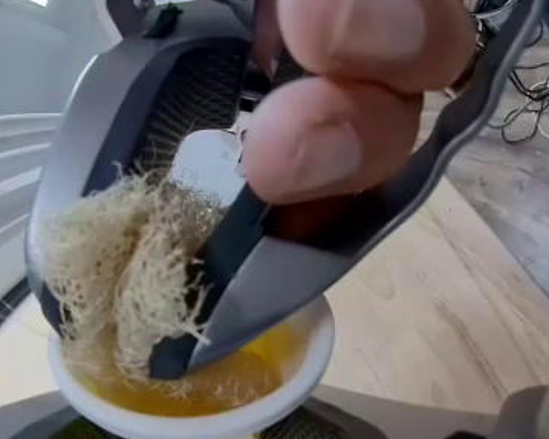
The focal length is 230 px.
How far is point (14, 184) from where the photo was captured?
77.7 centimetres

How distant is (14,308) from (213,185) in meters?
2.413

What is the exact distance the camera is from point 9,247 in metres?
0.607

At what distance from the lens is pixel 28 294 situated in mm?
708

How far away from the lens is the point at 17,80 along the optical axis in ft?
4.382

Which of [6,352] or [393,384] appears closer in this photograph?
[393,384]

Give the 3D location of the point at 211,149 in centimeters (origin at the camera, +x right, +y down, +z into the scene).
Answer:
(-70.5, -86.1, 271.6)

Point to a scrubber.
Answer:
[121, 279]

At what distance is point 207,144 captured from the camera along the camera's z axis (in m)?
2.697

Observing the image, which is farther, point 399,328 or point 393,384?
point 399,328

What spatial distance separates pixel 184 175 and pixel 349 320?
278.5 cm

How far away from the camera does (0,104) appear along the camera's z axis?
1.198 metres

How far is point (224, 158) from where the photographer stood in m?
2.765

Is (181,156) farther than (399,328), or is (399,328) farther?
(181,156)

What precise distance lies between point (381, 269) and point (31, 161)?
1648 millimetres

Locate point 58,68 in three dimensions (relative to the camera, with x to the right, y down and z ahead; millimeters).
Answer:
(-2474, -2169, 1944)

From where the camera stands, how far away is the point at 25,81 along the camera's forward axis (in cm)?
145.2

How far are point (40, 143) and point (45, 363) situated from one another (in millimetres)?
1378
